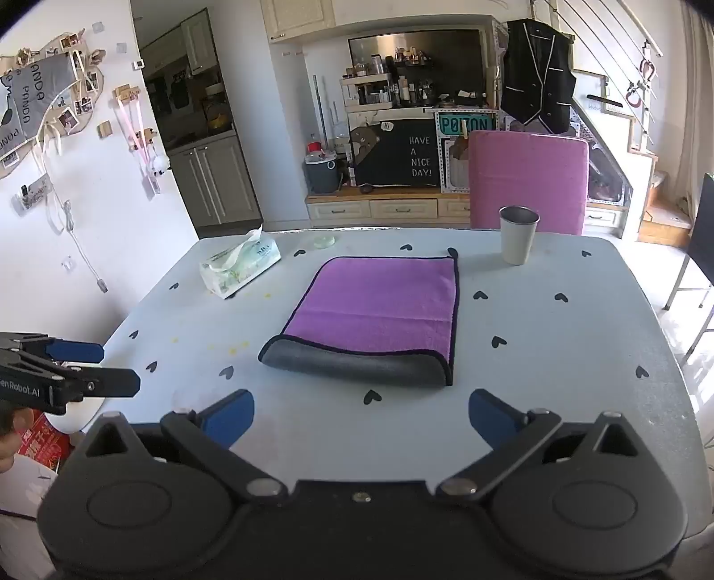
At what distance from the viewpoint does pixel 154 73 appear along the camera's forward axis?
1.91 metres

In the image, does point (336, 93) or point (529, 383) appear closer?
point (529, 383)

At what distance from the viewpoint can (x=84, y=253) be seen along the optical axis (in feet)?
2.83

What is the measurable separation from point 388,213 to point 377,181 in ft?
0.80

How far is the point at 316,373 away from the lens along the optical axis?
0.50 meters

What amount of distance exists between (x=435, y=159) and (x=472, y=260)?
1.67 metres

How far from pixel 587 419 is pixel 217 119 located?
9.180 feet

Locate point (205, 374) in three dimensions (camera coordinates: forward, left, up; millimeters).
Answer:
(528, 278, -114)

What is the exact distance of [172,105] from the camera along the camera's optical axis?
242.6cm

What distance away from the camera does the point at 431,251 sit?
707 millimetres

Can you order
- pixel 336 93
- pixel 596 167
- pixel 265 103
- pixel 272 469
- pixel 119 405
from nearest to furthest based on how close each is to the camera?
pixel 272 469 → pixel 119 405 → pixel 596 167 → pixel 265 103 → pixel 336 93

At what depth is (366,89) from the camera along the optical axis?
188.9 cm

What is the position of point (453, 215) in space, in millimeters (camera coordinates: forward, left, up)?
(2213, -629, 663)

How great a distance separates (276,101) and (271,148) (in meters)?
0.37

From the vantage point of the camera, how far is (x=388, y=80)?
71.92 inches

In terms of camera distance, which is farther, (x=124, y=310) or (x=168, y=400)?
(x=124, y=310)

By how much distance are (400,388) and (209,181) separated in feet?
8.99

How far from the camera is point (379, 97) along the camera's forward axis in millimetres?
1902

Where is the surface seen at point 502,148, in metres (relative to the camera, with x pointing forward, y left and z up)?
(1.618, -0.788, 0.917)

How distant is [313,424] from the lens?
432 mm

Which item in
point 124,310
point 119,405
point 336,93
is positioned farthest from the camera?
point 336,93

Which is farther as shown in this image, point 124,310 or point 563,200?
point 563,200

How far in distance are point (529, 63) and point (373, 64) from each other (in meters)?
1.00
